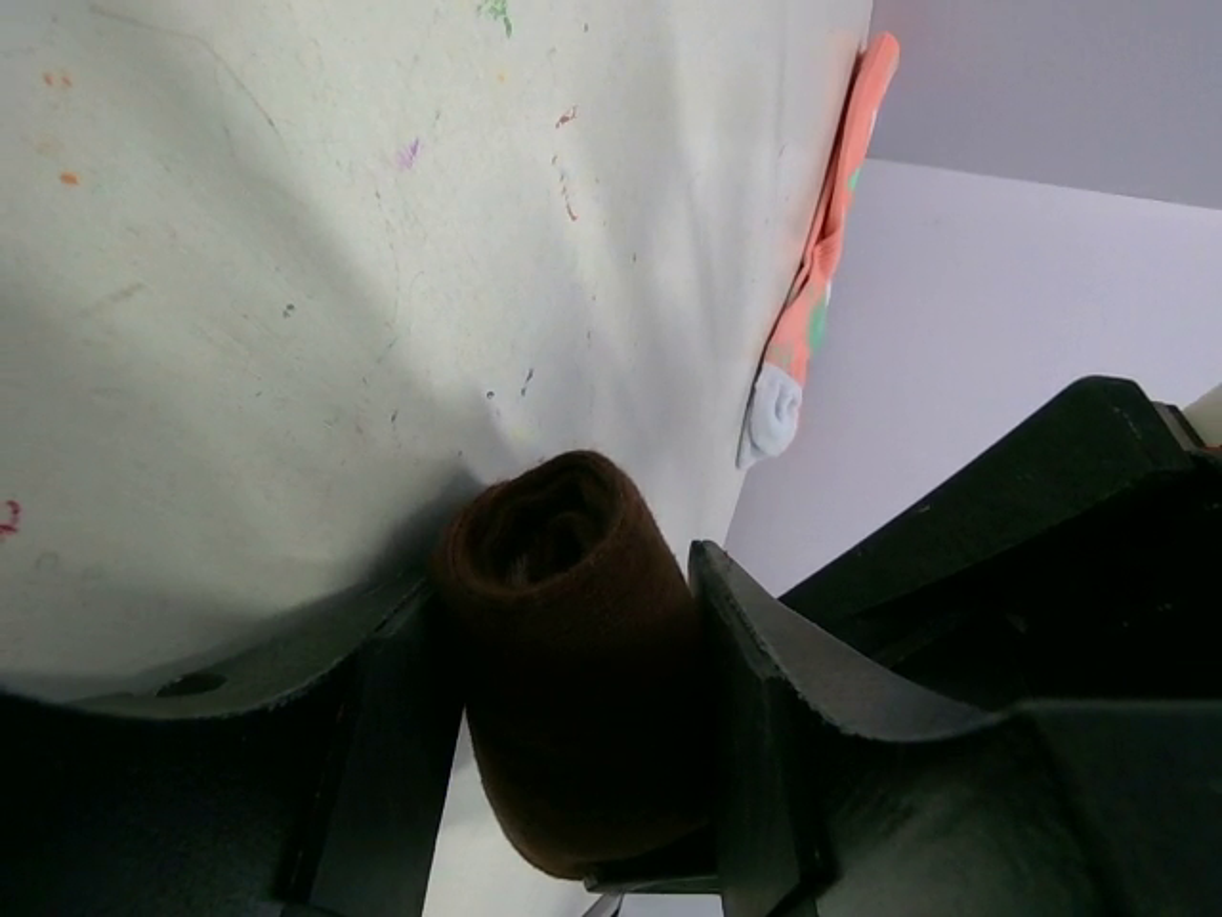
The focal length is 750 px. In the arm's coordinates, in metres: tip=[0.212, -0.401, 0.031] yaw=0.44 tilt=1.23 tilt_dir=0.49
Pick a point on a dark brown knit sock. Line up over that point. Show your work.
Dark brown knit sock: at (562, 587)
Where the gripper would land: (578, 552)
Gap right in the image ≈ -0.026 m
Gap up in the image ≈ 0.028 m (measured parallel to the ground, though from here the point appears below the landing spot)
Image right, in the arm's axes = (cos(yaw), sin(yaw)) = (cos(0.44), sin(0.44)) = (0.905, 0.426)
Image up, in the arm's axes = (-sin(yaw), cos(yaw)) = (-0.426, 0.905)
Move = gap right * image right + gap up * image up = -0.026 * (0.905, 0.426) + 0.028 * (-0.426, 0.905) = (-0.035, 0.014) m
New position = tip + move = (0.212, -0.401) + (-0.035, 0.014) = (0.177, -0.387) m
Length of the move = sqrt((-0.035)^2 + 0.014^2) = 0.038 m
Lined up to begin with (within 0.02 m)? 0.038 >= 0.02, so no
